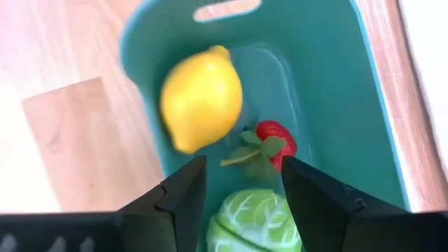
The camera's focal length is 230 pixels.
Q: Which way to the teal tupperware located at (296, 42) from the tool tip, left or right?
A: That's right.
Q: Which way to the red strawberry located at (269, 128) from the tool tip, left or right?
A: That's right.
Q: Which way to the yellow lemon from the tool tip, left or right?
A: That's left.
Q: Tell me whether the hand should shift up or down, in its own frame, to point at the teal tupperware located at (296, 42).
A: It's up.
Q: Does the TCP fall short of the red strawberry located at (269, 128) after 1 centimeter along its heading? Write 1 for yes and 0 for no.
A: 1
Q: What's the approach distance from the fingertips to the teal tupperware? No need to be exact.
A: About 5 centimeters.
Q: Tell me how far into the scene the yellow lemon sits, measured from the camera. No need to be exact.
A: Looks like 11 centimeters.
